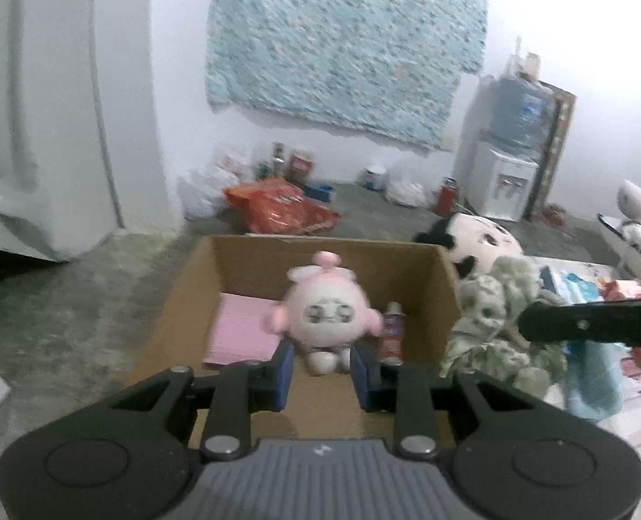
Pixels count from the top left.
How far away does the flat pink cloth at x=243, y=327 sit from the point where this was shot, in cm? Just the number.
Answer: 38.8
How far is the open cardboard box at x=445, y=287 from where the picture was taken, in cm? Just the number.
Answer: 35.6
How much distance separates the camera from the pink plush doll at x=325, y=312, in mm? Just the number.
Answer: 356
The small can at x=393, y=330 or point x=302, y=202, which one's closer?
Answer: small can at x=393, y=330
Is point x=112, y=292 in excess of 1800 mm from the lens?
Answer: No
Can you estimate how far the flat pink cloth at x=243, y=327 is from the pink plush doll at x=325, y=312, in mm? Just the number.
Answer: 106
